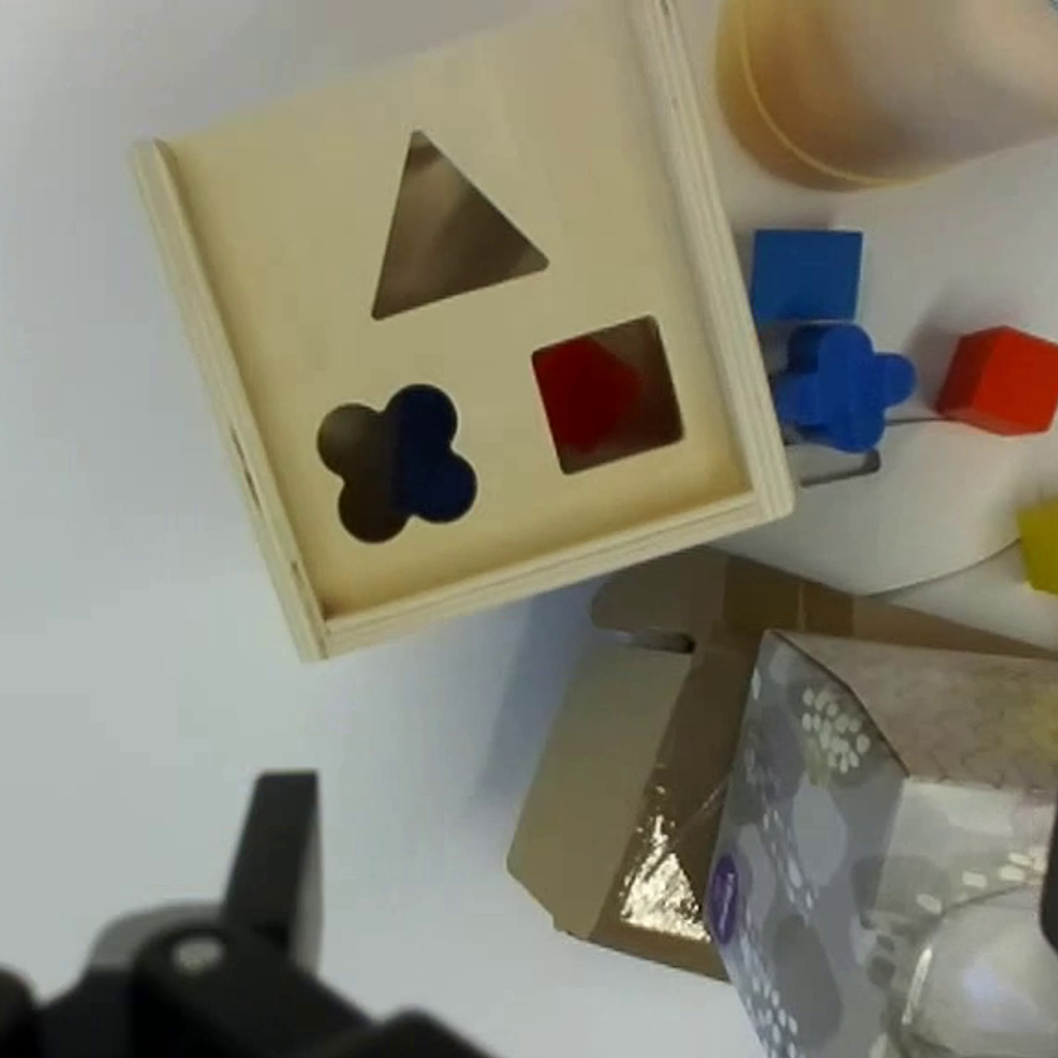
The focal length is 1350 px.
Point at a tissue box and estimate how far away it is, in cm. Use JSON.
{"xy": [894, 885], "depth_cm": 32.3}
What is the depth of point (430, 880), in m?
0.536
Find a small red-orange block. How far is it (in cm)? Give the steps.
Location: (1010, 380)
Edge pixels: (989, 432), (1022, 332)
Size in the image = sqrt((1022 - 989)^2 + (432 - 332)^2) = 105 px
Physical size: about 3.4 cm
Distance = focal length * physical size / size in the image = 1350 * 3.4 / 105 = 43.7 cm
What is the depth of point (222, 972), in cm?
11.3
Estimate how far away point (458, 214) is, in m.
0.351
